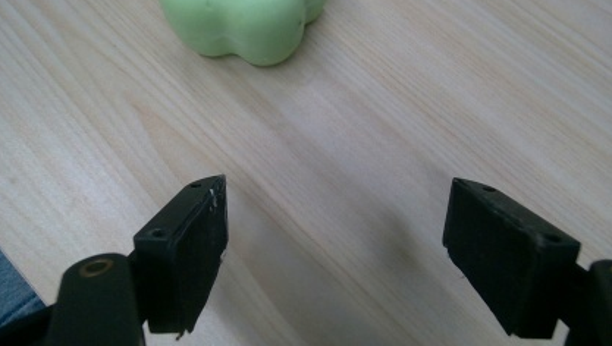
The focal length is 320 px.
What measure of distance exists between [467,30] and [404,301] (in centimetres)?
11.9

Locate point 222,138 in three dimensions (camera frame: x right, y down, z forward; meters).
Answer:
(-0.033, -0.014, 0.125)

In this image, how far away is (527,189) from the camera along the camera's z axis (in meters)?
0.13

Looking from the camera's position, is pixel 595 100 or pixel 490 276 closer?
pixel 490 276

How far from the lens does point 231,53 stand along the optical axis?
0.437 feet

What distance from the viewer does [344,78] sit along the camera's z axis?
0.437ft

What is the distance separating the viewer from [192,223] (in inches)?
2.71

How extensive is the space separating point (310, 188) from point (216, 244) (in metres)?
0.05

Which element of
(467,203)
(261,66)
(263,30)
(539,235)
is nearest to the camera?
(539,235)

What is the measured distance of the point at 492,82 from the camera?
0.14 metres

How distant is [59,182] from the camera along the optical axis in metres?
0.12

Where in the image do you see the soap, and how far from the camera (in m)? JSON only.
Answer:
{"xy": [245, 25], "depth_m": 0.105}

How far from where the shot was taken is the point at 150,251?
0.06 m

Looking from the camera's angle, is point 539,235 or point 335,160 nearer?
point 539,235

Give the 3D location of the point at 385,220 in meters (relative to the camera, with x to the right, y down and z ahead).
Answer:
(0.030, 0.018, 0.120)

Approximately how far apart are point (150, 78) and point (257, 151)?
0.179 ft

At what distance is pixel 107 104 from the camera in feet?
0.41

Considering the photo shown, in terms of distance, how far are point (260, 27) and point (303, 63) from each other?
3.2 cm
